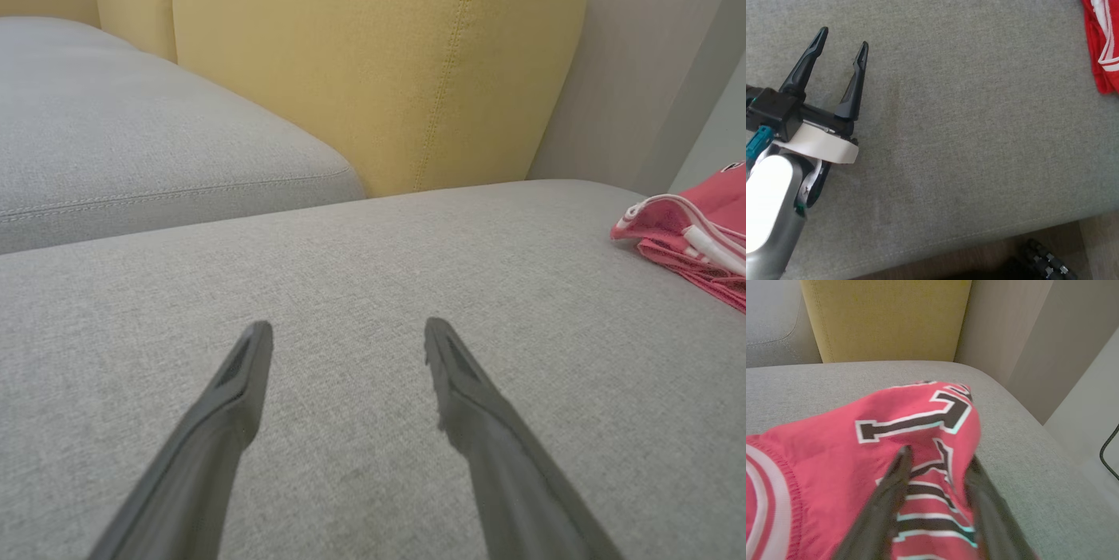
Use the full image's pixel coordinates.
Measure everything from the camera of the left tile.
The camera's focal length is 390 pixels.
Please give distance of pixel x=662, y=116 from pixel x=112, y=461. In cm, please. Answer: About 77.8 centimetres apart.
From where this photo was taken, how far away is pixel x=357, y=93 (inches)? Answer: About 24.0 inches.
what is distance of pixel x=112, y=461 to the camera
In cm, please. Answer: I'd say 11.1 centimetres.
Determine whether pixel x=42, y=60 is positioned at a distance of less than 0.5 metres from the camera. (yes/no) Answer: no
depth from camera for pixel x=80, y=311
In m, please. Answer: It's 0.168 metres away.
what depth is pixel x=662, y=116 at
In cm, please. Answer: I'd estimate 60.9 centimetres.
